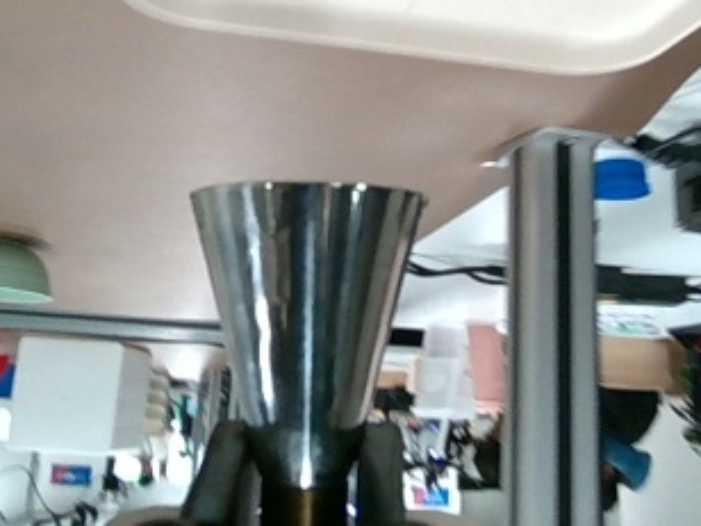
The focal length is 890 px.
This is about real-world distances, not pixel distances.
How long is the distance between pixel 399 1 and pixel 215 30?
0.077 meters

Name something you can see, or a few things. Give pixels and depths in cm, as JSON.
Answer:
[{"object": "shiny metal cup", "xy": [310, 303], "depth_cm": 13.7}]

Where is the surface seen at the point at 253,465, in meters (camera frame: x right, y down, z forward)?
(-0.016, 0.034, 0.154)

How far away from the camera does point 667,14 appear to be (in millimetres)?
347

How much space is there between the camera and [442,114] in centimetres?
48.5

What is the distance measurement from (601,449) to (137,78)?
12.30 inches

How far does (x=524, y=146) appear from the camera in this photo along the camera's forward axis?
1.666 ft

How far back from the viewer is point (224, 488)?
140mm

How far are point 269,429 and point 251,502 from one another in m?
0.016

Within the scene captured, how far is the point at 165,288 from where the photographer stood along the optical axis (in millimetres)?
1298

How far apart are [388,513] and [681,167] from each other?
0.427 m

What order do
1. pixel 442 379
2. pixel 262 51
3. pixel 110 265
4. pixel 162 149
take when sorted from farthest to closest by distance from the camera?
pixel 442 379
pixel 110 265
pixel 162 149
pixel 262 51

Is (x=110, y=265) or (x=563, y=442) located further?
(x=110, y=265)

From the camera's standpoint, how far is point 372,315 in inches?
5.57

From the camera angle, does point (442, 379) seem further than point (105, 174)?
Yes

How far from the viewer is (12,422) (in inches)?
89.15

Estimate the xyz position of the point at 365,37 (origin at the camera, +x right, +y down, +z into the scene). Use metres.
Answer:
(0.006, -0.097, 0.370)

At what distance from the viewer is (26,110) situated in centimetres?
51.6
